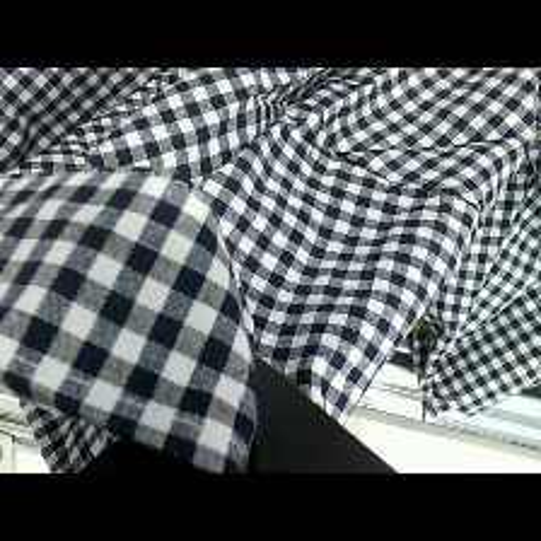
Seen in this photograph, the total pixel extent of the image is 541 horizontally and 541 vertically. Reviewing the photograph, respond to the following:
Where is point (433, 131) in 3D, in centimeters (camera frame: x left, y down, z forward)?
(-9.8, -8.3, 27.4)

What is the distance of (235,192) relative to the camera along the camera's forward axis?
0.225 meters

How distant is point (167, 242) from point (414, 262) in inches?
6.32

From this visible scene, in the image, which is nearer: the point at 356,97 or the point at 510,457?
the point at 356,97

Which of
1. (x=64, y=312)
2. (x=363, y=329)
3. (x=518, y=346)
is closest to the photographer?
(x=64, y=312)

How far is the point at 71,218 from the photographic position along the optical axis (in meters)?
0.088

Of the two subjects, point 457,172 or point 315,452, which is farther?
point 457,172

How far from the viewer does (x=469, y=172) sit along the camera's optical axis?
25.2 centimetres

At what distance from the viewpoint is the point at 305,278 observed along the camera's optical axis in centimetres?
23.9

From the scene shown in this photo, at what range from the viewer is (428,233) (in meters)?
0.235

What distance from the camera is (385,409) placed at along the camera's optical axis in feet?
1.358

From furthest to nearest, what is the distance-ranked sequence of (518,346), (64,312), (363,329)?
(518,346), (363,329), (64,312)

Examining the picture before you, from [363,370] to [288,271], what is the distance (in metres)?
0.055

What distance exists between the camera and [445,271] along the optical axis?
231mm

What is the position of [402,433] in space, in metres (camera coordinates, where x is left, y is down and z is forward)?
(-0.126, 0.101, 0.418)

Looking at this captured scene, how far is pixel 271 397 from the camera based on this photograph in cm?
14.1

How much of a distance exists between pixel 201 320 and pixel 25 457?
458mm

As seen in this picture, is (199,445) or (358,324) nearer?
(199,445)

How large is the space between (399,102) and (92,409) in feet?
0.822

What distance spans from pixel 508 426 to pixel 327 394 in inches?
10.38

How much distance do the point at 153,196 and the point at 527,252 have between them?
30.3cm

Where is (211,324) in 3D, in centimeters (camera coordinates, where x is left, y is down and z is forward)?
(0.4, 0.4, 9.4)

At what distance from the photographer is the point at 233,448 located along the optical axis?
95 mm
